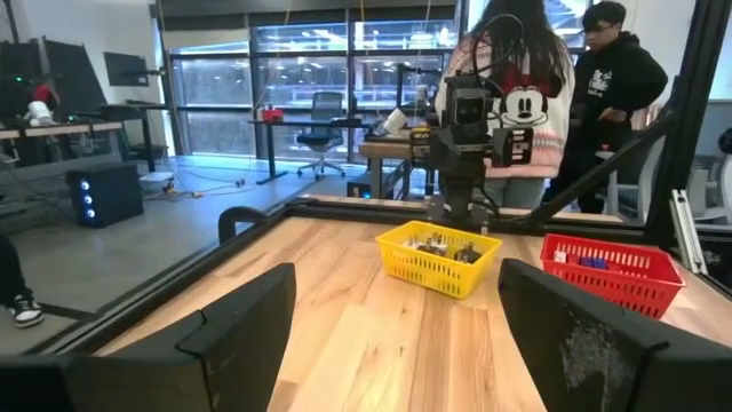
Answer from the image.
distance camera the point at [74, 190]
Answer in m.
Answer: Its depth is about 3.08 m.
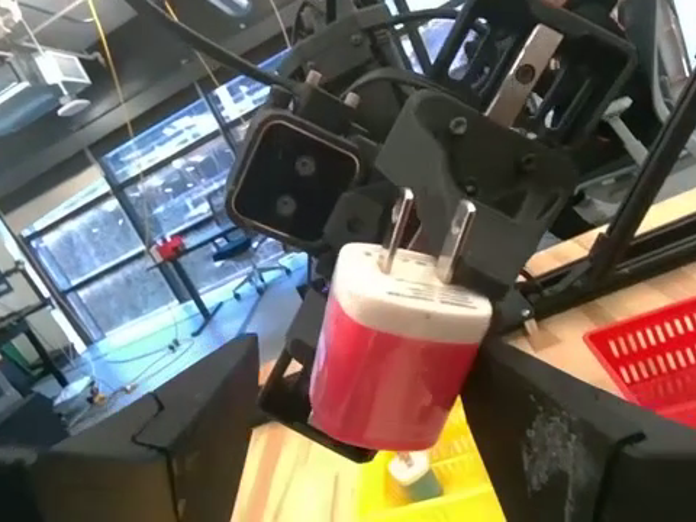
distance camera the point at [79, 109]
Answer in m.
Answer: Its depth is about 4.14 m.
